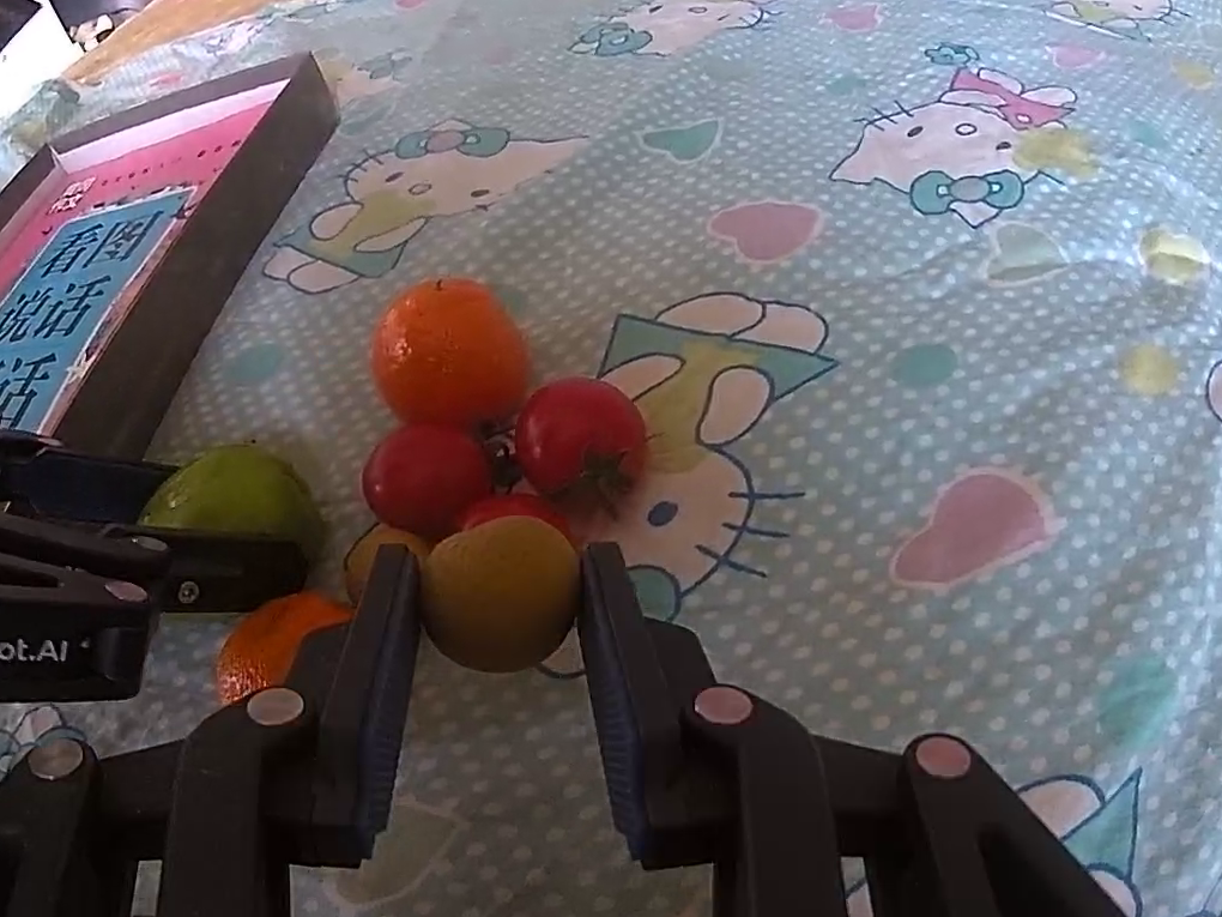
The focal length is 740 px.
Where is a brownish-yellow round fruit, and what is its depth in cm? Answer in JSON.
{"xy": [500, 584], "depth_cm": 10.7}
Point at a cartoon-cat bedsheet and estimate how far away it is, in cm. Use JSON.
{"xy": [1026, 308], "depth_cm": 16.5}
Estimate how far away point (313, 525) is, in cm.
18.3
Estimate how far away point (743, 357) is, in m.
0.188
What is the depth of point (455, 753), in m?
0.138
